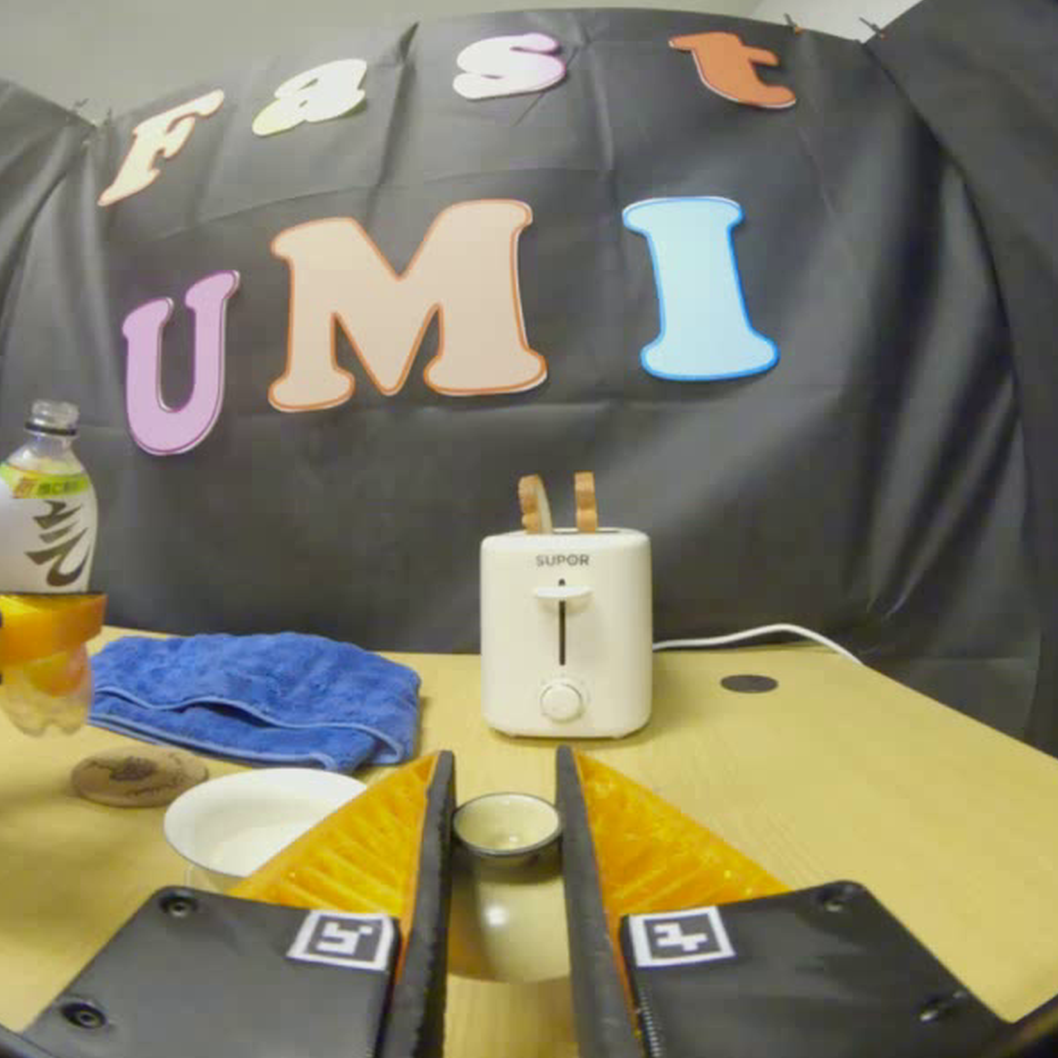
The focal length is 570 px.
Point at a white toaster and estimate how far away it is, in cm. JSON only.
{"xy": [560, 578], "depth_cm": 40.7}
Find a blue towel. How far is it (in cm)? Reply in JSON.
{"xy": [267, 697], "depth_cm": 39.1}
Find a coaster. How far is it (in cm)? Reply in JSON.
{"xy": [131, 778], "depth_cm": 28.0}
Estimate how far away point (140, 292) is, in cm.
77.1
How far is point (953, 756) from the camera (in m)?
0.287
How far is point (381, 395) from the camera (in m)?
0.715
